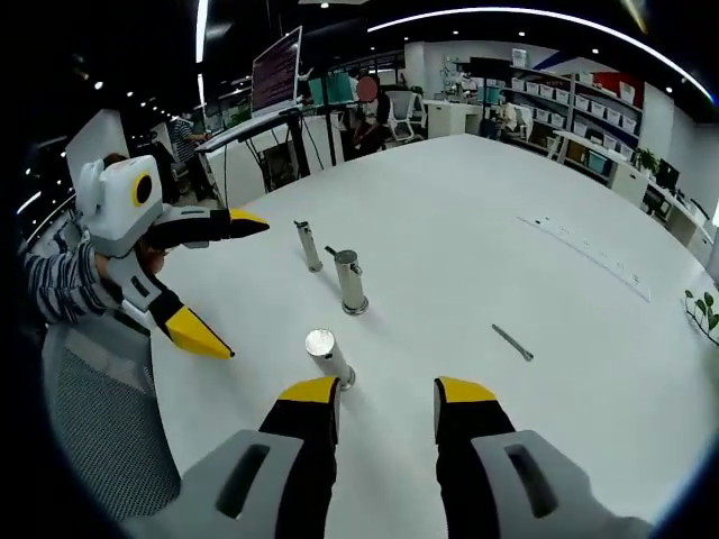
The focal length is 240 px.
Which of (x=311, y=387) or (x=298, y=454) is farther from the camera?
(x=311, y=387)

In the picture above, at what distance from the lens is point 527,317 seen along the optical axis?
20.7 cm

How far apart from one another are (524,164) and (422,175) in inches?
15.16

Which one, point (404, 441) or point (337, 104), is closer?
point (404, 441)

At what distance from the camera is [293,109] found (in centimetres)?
44.0

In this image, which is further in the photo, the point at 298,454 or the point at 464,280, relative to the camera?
the point at 464,280

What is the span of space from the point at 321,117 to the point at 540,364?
85.49 inches

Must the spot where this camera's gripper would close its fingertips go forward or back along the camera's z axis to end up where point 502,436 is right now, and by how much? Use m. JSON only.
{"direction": "back", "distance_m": 0.077}

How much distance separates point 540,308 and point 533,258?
86mm

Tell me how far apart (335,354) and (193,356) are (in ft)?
0.62

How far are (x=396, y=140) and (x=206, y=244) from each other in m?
2.53

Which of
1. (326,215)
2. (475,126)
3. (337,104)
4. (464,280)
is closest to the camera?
(464,280)

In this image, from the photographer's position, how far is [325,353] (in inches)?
5.22

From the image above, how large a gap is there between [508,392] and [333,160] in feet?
6.51

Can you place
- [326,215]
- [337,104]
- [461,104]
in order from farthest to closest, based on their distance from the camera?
[461,104]
[337,104]
[326,215]

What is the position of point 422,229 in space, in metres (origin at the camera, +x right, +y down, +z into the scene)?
(0.069, -0.064, 0.327)

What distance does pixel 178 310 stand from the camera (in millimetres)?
114

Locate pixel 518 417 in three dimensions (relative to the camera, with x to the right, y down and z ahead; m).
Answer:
(0.116, 0.114, 0.140)

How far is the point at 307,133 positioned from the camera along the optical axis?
173.7cm

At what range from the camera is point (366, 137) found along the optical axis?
6.864 feet

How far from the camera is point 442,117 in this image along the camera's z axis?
2696 millimetres

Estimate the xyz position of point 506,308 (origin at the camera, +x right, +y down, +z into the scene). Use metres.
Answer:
(0.137, 0.035, 0.218)

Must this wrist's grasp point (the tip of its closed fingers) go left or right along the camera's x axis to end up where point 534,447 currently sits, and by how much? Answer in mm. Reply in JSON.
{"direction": "right", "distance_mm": 38}

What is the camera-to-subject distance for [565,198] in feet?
1.33

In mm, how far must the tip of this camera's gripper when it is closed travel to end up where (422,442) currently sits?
70

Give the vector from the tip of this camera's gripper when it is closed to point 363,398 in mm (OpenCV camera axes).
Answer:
(-12, 36, 45)

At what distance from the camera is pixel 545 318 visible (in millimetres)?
202
